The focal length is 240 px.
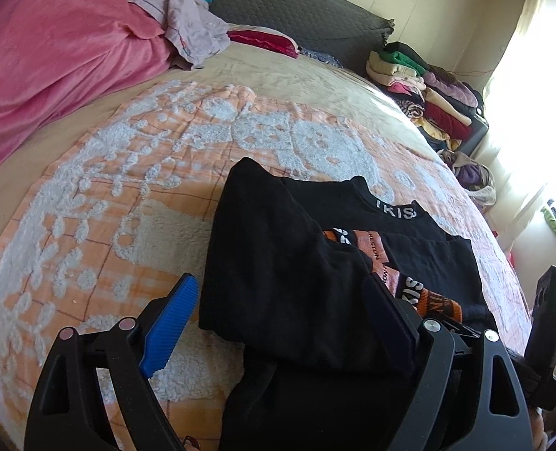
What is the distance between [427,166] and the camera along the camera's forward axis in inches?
24.27

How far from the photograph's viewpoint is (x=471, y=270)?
0.302 metres

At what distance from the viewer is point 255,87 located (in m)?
0.561

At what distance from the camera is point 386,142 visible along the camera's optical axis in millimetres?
600

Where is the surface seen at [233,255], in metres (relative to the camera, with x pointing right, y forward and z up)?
(-0.034, 0.180, -0.023)

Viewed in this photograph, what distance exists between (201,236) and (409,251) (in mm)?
264

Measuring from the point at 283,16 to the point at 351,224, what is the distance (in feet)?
6.201

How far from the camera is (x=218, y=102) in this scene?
1.276 feet

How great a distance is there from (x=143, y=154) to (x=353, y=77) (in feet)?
4.849

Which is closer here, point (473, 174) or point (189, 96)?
point (189, 96)

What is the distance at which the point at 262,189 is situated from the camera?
209 mm

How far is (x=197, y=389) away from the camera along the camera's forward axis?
0.431 feet

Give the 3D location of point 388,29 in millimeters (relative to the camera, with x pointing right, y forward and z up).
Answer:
(931, 1310, 1632)

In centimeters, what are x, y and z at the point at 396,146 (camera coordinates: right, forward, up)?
(35.4, 61.5, 23.3)

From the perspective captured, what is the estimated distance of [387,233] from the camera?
0.293 meters

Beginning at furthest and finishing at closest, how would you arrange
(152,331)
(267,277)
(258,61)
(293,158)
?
(258,61)
(293,158)
(267,277)
(152,331)

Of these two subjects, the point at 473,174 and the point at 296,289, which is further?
the point at 473,174

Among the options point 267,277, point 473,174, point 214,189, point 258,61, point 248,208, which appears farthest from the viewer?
point 473,174

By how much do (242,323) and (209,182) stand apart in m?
0.174

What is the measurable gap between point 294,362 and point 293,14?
2.061 m

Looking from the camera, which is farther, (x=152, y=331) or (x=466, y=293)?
(x=466, y=293)

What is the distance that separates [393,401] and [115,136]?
45.1 cm

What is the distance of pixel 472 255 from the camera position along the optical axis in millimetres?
321
